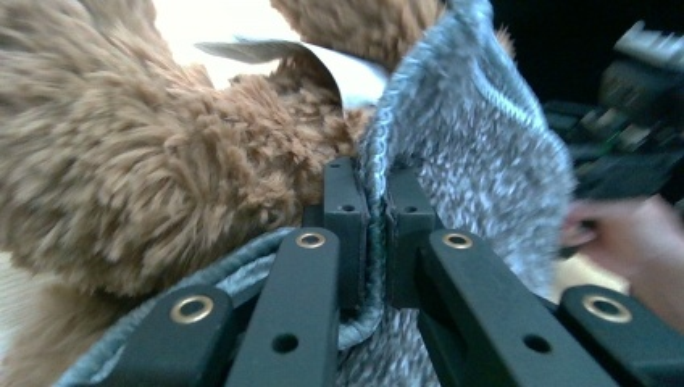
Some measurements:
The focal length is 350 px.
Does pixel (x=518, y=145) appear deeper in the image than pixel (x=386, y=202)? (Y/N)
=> Y
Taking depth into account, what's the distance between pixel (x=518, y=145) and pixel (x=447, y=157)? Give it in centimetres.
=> Roughly 3.3 cm in a straight line.
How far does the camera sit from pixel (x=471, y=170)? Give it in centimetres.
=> Depth: 14.6 cm.
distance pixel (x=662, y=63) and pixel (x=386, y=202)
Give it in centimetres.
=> Best guess: 22.3 cm.
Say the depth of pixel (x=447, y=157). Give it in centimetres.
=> That's 14.4 cm.
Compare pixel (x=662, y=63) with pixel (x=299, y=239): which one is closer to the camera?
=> The nearer one is pixel (x=299, y=239).
